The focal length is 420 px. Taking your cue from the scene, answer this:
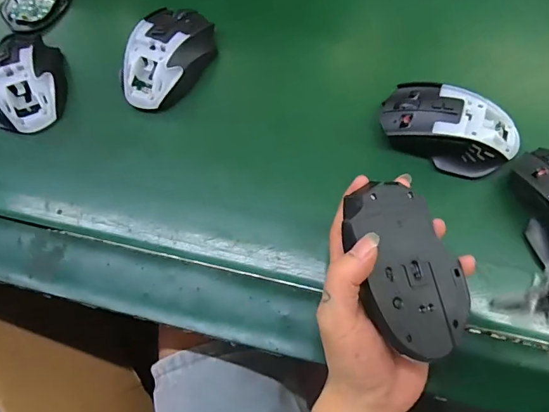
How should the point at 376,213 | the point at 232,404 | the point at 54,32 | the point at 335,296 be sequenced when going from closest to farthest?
the point at 335,296, the point at 376,213, the point at 232,404, the point at 54,32

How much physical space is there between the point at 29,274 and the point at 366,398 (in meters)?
0.280

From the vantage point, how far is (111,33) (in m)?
0.476

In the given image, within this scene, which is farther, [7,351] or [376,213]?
[7,351]

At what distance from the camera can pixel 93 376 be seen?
0.507 metres

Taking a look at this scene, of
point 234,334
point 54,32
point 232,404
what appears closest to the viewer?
point 234,334

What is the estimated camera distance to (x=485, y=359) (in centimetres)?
29.5

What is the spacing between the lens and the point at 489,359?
0.295 metres

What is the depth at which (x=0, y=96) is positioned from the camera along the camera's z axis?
0.399m

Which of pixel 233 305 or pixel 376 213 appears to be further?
pixel 233 305

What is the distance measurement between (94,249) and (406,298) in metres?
0.258

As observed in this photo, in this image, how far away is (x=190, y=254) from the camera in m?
0.353

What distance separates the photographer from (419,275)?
269 millimetres

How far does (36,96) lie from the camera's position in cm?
40.6

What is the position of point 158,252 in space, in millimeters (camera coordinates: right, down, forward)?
(-98, 39, 357)

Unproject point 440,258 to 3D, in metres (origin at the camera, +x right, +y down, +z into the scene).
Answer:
(0.111, 0.035, 0.280)

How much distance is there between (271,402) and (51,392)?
25.9cm

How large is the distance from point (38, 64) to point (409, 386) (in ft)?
1.412

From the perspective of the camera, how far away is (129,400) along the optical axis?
51.5cm

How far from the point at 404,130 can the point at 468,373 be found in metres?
0.197

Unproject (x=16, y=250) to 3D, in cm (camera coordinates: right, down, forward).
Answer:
(-21.8, 3.8, 35.9)

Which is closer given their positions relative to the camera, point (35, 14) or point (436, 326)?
point (436, 326)

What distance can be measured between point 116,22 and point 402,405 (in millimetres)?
482
